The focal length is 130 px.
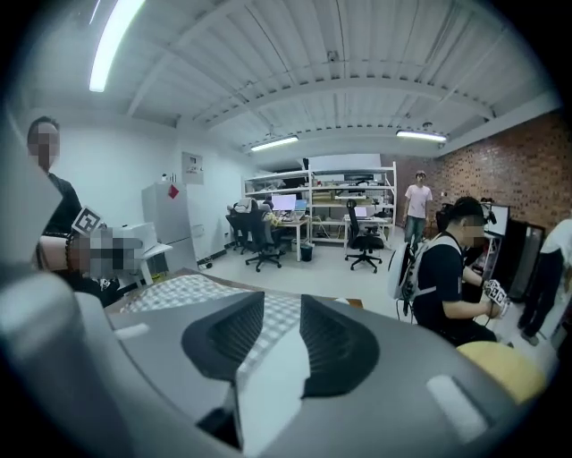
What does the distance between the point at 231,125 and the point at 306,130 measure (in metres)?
1.836

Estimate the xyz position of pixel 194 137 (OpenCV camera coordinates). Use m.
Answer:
(-1.746, -1.774, 2.079)

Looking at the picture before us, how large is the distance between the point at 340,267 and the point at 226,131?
12.686ft

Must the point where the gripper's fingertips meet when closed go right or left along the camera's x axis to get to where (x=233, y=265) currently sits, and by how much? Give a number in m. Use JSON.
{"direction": "left", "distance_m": 0.943}

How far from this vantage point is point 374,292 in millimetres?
1471

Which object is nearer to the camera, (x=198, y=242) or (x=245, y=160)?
(x=198, y=242)

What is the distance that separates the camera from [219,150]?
2.837 meters

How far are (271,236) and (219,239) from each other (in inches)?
58.76

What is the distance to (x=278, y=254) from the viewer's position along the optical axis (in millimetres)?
2730

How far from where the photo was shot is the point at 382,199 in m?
2.667

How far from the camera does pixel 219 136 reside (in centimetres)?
278.0

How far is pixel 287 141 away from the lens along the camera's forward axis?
272.7 centimetres

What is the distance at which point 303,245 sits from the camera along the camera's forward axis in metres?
2.566

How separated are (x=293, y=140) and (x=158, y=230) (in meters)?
2.978

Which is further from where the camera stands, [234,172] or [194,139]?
[234,172]

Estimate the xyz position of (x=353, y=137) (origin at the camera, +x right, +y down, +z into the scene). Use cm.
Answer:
(185.2, -239.2, 295.8)

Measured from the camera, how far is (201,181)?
2397 millimetres

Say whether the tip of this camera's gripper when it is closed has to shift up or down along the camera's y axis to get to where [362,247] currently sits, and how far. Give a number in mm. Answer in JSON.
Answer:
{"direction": "down", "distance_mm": 269}

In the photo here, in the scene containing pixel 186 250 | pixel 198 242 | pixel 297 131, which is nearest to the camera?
pixel 186 250

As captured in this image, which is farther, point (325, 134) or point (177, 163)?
point (325, 134)

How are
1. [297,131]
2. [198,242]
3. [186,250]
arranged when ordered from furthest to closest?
[297,131] → [198,242] → [186,250]

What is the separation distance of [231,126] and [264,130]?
0.793 metres

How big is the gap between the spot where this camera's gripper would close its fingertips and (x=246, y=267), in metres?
2.452

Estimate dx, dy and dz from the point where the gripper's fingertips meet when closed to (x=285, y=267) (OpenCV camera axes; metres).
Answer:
(0.043, 0.649, 2.200)

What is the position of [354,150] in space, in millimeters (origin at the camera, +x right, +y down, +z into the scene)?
(1951, -2120, 3186)

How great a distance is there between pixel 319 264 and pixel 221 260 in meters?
1.969

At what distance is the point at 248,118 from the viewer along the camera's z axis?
2.363 meters
